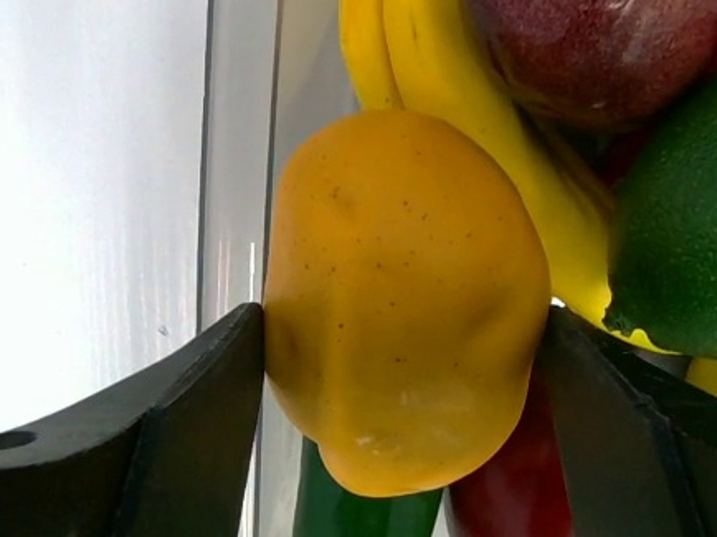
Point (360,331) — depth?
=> 12.5 cm.
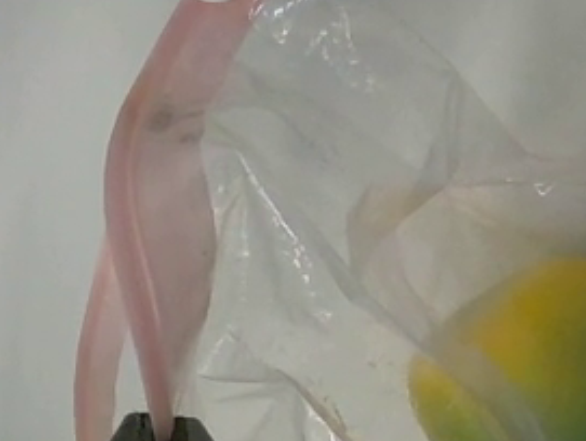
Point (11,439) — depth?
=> 50.9 cm.
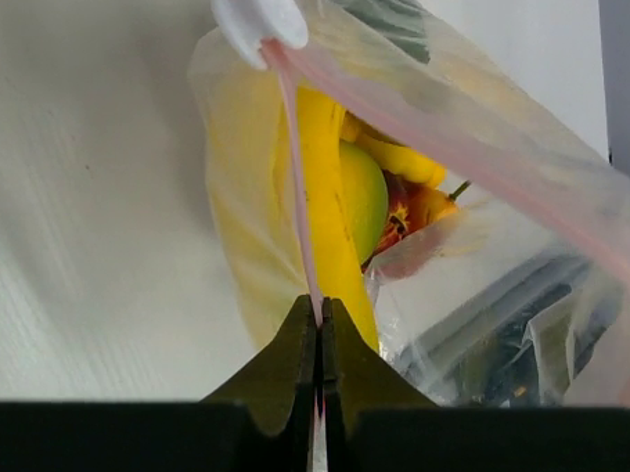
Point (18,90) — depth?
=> 26.1 cm.
